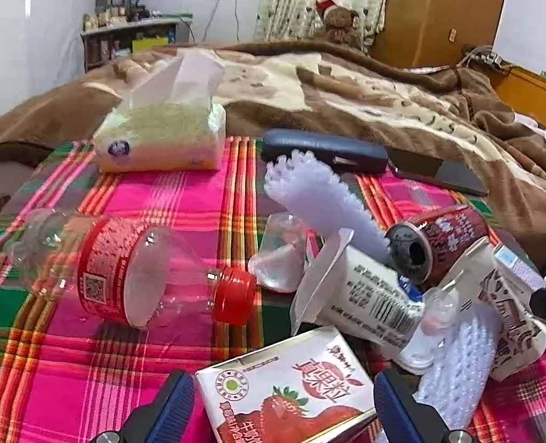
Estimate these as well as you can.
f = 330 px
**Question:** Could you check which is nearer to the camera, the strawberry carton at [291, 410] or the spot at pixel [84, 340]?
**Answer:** The strawberry carton at [291, 410] is nearer the lens.

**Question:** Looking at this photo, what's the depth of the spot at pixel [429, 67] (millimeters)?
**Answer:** Roughly 1711 millimeters.

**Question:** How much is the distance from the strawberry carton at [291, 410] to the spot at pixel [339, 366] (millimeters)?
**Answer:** 30 millimeters or so.

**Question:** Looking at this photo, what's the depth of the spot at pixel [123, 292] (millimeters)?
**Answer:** It's roughly 146 millimeters from the lens.

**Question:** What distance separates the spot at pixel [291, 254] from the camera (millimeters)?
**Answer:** Depth: 221 millimeters.

